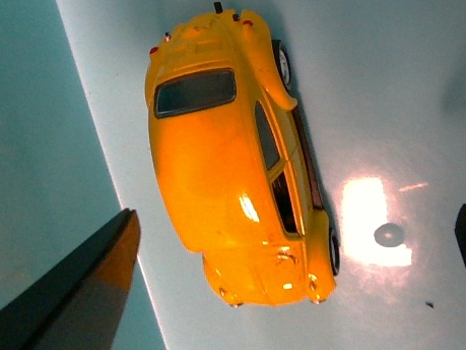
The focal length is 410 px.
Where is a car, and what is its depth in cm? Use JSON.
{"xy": [236, 172], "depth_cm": 10.7}
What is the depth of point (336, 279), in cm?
15.9
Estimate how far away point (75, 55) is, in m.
0.151
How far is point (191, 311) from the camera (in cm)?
18.2
